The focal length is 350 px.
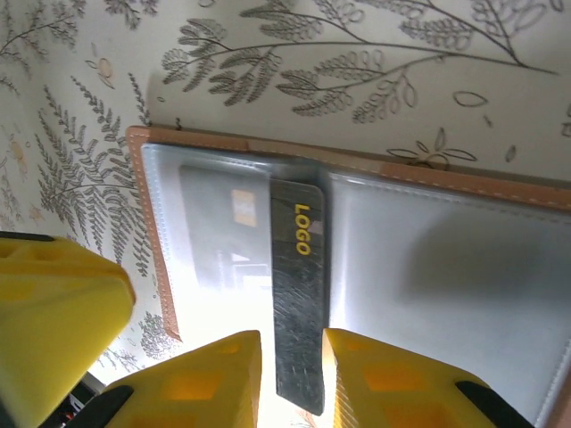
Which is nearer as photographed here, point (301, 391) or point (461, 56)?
point (461, 56)

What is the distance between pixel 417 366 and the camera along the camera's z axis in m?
0.069

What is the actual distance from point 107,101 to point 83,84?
1.7 centimetres

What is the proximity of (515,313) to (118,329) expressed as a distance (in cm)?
11.2

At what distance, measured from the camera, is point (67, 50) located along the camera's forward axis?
149 mm

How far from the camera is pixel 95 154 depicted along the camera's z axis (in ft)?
0.546

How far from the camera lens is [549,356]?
8.1 centimetres

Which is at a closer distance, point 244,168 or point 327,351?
point 327,351

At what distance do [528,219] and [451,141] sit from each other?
24 mm

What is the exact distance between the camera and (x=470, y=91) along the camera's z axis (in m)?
0.073

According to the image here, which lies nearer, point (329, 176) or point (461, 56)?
point (461, 56)

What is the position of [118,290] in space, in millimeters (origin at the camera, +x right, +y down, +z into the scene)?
(-53, 24, 108)

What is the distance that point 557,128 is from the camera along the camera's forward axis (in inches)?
2.64

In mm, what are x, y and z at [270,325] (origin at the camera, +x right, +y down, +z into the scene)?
(-6, 40, 126)

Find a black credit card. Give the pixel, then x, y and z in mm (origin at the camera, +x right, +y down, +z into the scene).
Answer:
[297,295], at (3, 26, 110)

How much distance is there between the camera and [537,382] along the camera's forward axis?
8.5 centimetres

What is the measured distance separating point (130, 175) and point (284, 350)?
0.100 meters

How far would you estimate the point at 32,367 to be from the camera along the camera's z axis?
89 mm
